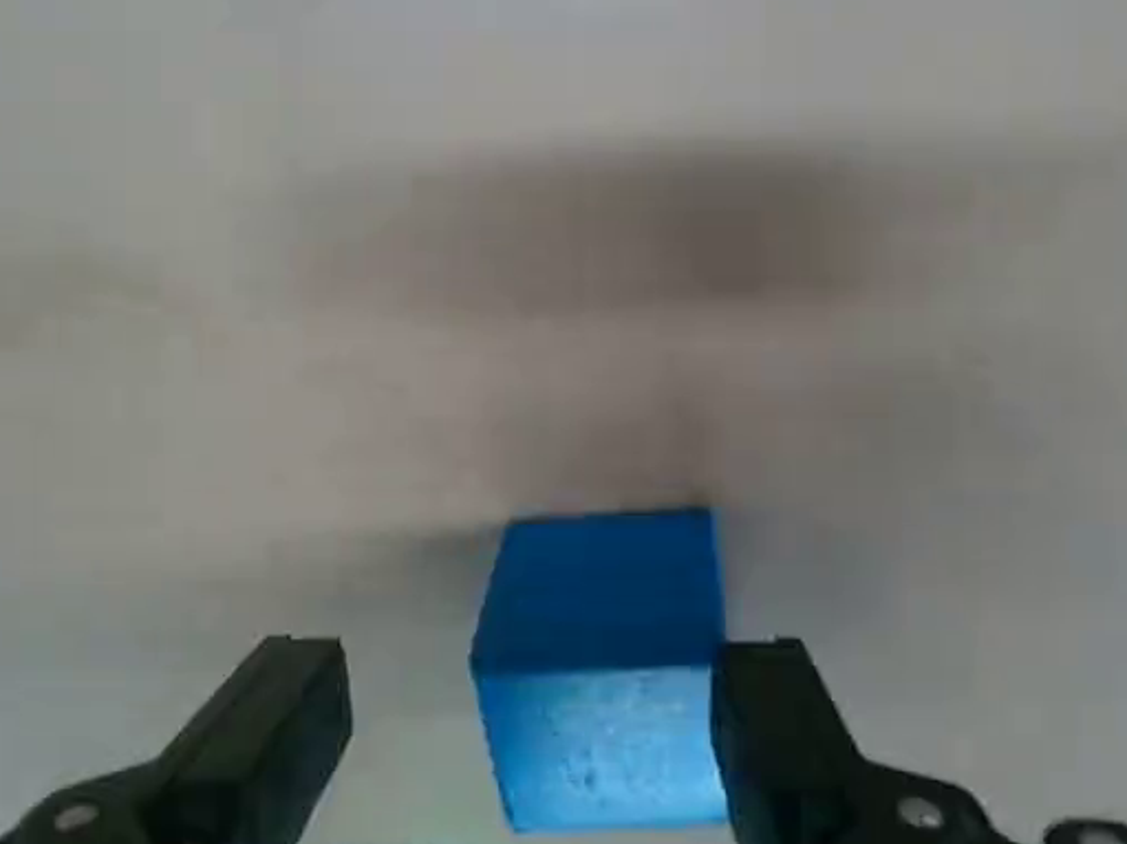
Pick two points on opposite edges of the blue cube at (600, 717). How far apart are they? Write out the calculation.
Real span ≈ 6.7 cm
Edges: (591, 513), (606, 830)
Span in pixels = √((606 − 591)² + (830 − 513)²) = 317 px
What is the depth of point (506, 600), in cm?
17.5
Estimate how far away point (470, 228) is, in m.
0.175
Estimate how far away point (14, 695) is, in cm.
23.8
